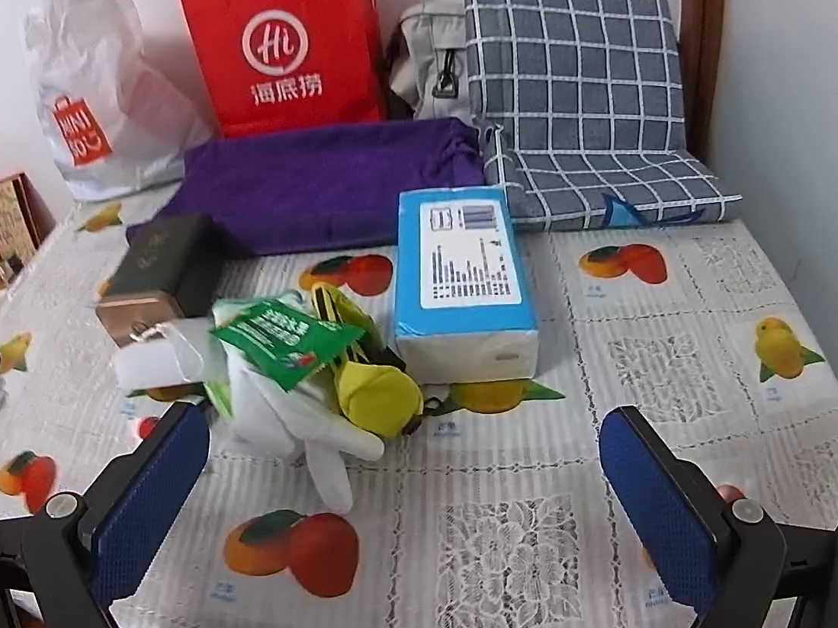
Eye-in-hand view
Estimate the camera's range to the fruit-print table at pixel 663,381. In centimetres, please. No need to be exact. 29 centimetres
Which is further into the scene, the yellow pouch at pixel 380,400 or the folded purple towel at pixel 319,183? the folded purple towel
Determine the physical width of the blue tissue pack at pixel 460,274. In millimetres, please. 88 millimetres
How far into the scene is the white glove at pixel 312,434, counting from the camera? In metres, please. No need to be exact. 0.24 metres
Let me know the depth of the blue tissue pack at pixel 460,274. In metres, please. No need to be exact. 0.31 metres
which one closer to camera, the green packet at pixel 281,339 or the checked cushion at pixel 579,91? the green packet
